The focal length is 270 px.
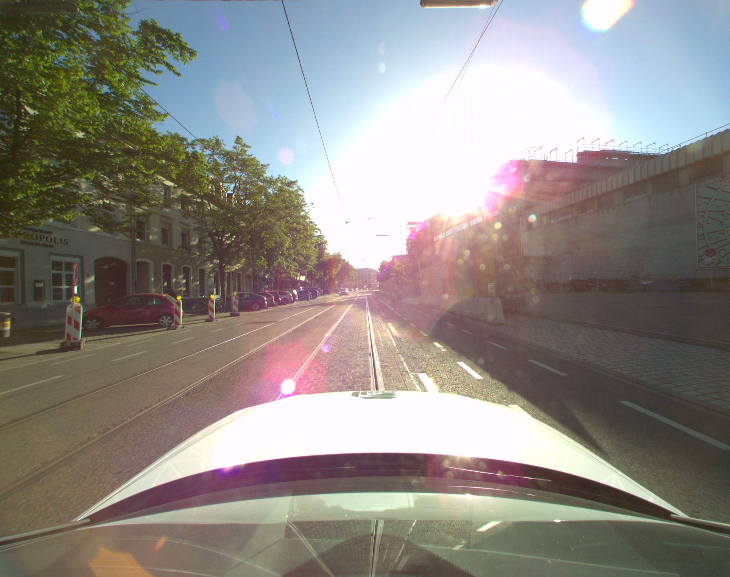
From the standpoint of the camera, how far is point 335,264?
50889mm

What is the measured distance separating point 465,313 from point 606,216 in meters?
26.0

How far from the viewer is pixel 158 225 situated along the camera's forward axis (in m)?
19.7

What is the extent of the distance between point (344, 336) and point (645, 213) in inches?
1240

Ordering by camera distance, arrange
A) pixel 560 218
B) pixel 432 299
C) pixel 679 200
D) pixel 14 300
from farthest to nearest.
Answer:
pixel 560 218
pixel 679 200
pixel 432 299
pixel 14 300

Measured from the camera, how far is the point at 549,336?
7594 mm

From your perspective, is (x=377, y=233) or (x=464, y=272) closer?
(x=464, y=272)

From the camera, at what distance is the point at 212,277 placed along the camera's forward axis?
87.6 feet

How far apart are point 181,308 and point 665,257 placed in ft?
117

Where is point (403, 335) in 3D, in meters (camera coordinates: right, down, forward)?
(1.04, 1.47, 8.41)

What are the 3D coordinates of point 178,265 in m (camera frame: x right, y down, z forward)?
(-15.24, -1.65, 21.73)

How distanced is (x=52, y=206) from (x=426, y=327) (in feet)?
39.1

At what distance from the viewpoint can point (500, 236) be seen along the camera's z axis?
44810 millimetres

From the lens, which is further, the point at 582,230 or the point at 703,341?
the point at 582,230

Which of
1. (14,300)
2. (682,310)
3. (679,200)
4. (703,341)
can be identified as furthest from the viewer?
(679,200)

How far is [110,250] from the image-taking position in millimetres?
15905

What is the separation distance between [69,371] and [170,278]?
705 inches

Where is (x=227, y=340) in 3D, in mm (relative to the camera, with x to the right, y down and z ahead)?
(-4535, 1672, 8685)

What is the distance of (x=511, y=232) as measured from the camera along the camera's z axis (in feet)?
138

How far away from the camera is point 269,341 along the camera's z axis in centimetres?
819

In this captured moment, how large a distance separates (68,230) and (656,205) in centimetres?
4171

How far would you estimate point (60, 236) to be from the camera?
1334 centimetres

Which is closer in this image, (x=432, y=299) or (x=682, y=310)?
(x=682, y=310)
